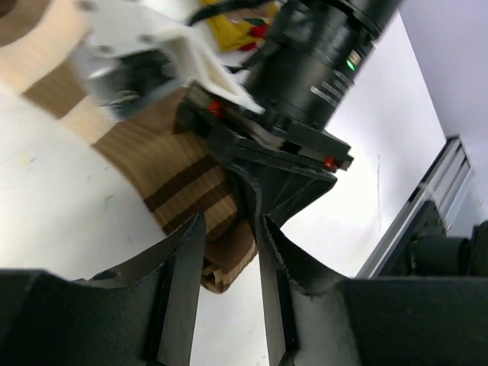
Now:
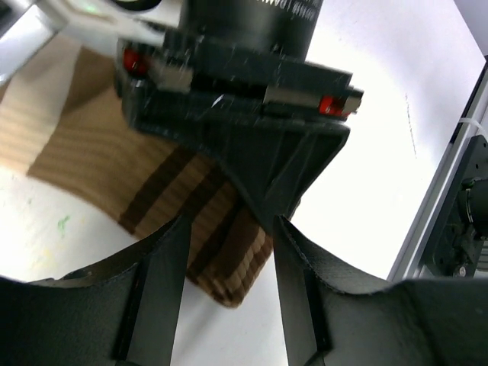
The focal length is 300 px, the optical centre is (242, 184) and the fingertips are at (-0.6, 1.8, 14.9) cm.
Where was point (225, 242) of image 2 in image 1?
[221, 238]
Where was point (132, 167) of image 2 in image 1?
[167, 163]
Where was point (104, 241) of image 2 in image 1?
[131, 215]
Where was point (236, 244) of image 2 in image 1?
[236, 248]
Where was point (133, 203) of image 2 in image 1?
[160, 190]
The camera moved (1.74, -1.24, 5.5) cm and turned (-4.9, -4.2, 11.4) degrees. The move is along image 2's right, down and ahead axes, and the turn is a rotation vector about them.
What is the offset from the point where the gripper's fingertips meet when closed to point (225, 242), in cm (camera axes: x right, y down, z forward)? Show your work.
Match in image 1: (221, 238)
Lens distortion: small
Corrected for the turn = (221, 238) rotated by (4.9, 4.2, -11.4) degrees = (251, 213)
Shift in y = 213 − 242 = -29 px
Pixels from centre = 213 − 184 = 29 px
Depth = (focal length × move down − pixels from centre × move ahead) / shift = (300 × (-1.24) − 29 × 5.5) / (-29) = (-372 − 159.5) / (-29) = -531.5 / (-29) = 18.3 cm
Right of the camera = (x − centre x) × depth / focal length = (225 − 242) × 18.3 / 300 = -1.0 cm
Down from the camera = (y − centre y) × depth / focal length = (242 − 184) × 18.3 / 300 = 3.5 cm
Offset = (right, down, depth) − fingertips = (-1.0, 3.5, 18.3) − (-0.6, 1.8, 14.9) = (-0.4, 1.7, 3.4) cm
Between the fingers? no
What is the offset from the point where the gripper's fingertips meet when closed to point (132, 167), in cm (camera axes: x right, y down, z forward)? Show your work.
Match in image 1: (167, 163)
Lens distortion: small
Corrected for the turn = (167, 163) rotated by (4.9, 4.2, -11.4) degrees = (184, 151)
Shift in x = 184 − 132 = 52 px
Pixels from centre = 184 − 242 = -58 px
Depth = (focal length × move right − pixels from centre × move ahead) / shift = (300 × 1.74 − (-58) × 5.5) / 52 = (522 − (-319)) / 52 = 841 / 52 = 16.2 cm
Right of the camera = (x − centre x) × depth / focal length = (132 − 242) × 16.2 / 300 = -5.9 cm
Down from the camera = (y − centre y) × depth / focal length = (167 − 184) × 16.2 / 300 = -0.9 cm
Offset = (right, down, depth) − fingertips = (-5.9, -0.9, 16.2) − (-0.6, 1.8, 14.9) = (-5.3, -2.7, 1.3) cm
Between the fingers? no
